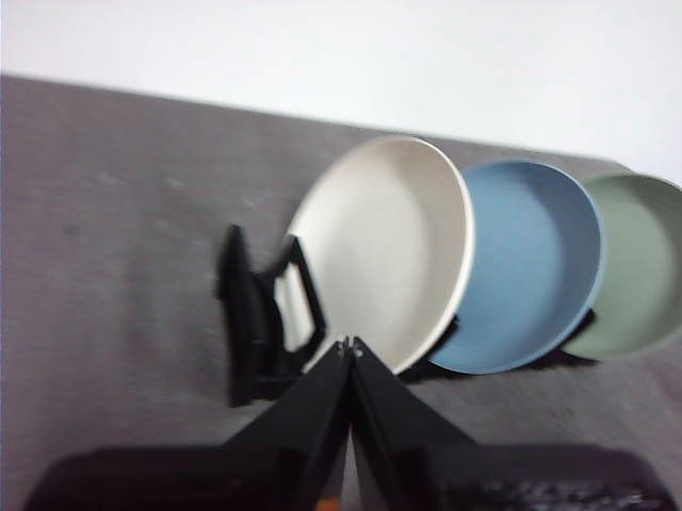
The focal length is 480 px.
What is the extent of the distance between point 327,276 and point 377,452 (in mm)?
353

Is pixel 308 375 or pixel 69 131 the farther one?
pixel 69 131

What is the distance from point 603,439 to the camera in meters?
0.461

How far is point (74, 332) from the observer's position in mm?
370

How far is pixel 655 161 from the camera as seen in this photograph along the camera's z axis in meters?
1.147

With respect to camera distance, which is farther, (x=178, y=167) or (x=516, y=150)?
(x=516, y=150)

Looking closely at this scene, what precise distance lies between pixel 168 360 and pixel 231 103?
454 millimetres

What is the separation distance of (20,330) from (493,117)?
0.799 metres

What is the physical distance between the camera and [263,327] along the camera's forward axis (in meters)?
0.336

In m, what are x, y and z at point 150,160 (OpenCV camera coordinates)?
(-0.229, -0.111, 0.560)

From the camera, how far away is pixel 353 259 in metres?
0.424

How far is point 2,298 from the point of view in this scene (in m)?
0.371

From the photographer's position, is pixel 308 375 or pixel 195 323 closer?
pixel 308 375

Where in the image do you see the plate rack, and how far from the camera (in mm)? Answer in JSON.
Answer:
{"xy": [257, 320], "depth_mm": 335}

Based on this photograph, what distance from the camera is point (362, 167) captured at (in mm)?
429

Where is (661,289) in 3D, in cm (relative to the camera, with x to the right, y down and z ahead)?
(30.3, 3.2, 47.3)

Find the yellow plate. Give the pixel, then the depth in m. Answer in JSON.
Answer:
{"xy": [386, 252], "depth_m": 0.399}

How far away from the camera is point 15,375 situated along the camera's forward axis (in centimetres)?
33.2

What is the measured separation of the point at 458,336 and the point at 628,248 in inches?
8.60
